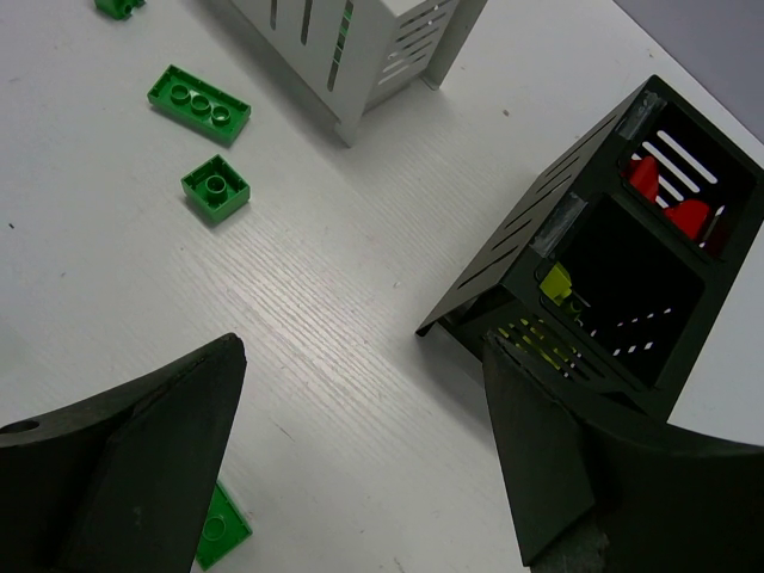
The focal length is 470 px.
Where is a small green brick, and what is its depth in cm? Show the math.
Pixel: (213, 185)
Edge pixels: (200, 167), (233, 210)
Apparent size = √((233 - 200)² + (210 - 167)²) = 54 px
Actual size ≈ 3.5 cm
Distance from the camera = focal length × actual size / apparent size = 470 × 3.5 / 54 = 30.5 cm
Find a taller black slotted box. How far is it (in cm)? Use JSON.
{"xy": [651, 279], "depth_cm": 27.4}
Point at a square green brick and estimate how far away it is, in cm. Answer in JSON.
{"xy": [227, 528], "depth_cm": 26.9}
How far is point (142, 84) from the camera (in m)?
0.338
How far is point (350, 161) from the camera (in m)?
0.365
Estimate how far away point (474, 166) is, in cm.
39.3
